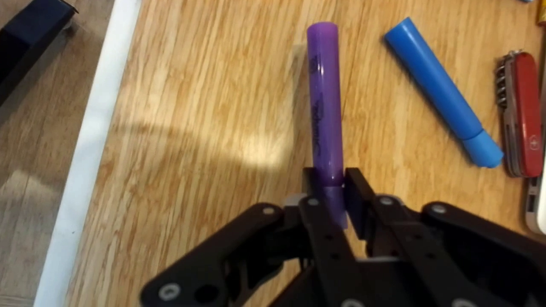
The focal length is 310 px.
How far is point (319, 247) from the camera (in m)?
0.093
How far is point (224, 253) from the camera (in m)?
0.097
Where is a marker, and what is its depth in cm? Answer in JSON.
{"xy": [326, 102], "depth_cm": 16.6}
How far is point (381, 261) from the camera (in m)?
0.096
